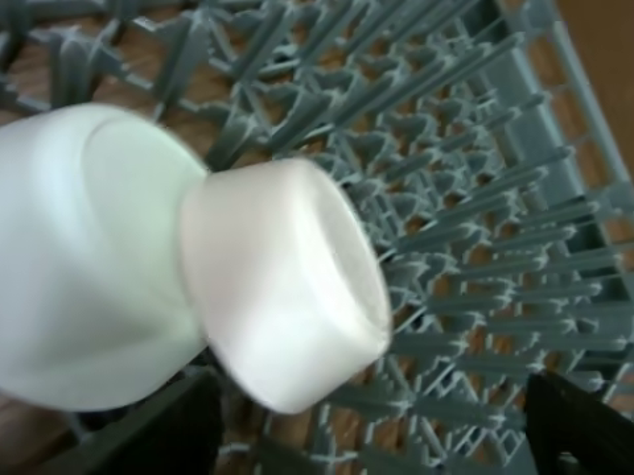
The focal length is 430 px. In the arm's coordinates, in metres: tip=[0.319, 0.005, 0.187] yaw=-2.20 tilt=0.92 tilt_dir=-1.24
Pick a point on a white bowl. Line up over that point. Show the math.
White bowl: pixel (75, 251)
Where the gripper would land: (245, 376)
Error right in the image ≈ -0.058 m
Error up in the image ≈ 0.036 m
Image right, in the arm's axes = (cos(yaw), sin(yaw)) = (cos(-2.20), sin(-2.20)) = (-0.589, -0.808)
Image up, in the arm's axes = (-sin(yaw), cos(yaw)) = (0.808, -0.589)
Move = error right × image right + error up × image up = -0.058 × (-0.589, -0.808) + 0.036 × (0.808, -0.589) = (0.063, 0.026) m
Target = tip + move = (0.319, 0.005) + (0.063, 0.026) = (0.382, 0.031) m
Distance to move = √(0.063² + 0.026²) = 0.068 m
Lined up before the move (within 0.02 m)? 0.068 ≥ 0.02, so no
